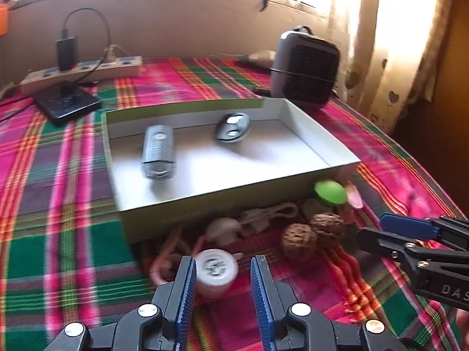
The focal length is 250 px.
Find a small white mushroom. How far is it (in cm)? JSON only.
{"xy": [223, 231], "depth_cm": 16.9}
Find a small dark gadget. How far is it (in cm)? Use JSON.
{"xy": [232, 128], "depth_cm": 26.8}
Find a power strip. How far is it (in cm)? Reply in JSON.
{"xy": [125, 66], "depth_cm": 39.1}
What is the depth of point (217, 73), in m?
0.48
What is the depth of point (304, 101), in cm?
39.1
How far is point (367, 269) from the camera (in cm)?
18.4
